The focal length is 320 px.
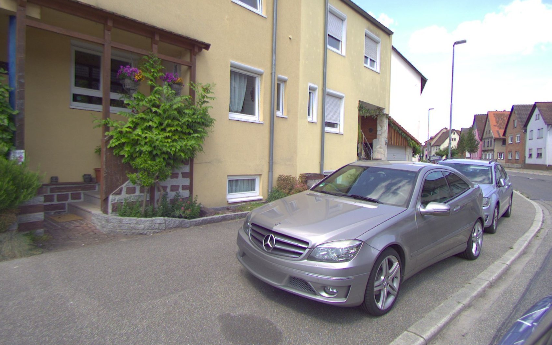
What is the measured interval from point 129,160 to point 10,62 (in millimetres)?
2170

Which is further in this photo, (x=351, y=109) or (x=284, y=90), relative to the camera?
(x=351, y=109)

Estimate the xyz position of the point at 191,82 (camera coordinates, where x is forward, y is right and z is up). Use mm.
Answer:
(6647, -1768, 1797)

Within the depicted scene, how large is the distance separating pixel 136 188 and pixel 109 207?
0.56m

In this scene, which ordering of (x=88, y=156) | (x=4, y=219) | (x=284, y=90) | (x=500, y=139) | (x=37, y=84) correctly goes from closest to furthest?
1. (x=4, y=219)
2. (x=37, y=84)
3. (x=88, y=156)
4. (x=284, y=90)
5. (x=500, y=139)

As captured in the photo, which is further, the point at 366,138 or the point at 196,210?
the point at 366,138

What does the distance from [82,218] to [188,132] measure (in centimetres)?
239

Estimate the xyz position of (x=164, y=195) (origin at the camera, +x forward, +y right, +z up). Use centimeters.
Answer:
(626, -216, -42)

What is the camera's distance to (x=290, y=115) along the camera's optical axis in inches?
372

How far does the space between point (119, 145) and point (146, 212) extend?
3.99ft

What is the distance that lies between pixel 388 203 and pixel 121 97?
518cm

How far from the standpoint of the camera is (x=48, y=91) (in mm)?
6086

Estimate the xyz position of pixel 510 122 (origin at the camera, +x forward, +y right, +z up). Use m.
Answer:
(59.69, 42.43, 8.69)

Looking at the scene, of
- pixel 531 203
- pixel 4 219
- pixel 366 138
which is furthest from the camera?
pixel 366 138

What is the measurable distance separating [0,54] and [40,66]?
67cm

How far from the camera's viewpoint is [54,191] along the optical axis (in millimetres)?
6147

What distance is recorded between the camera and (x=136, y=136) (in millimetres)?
5488

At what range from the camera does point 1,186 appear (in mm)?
3805

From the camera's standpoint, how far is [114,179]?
560 centimetres

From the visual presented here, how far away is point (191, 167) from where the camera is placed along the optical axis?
6.84m

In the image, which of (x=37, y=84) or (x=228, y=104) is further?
(x=228, y=104)

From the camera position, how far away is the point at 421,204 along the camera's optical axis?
4.59 metres

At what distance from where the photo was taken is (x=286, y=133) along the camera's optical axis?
30.8ft
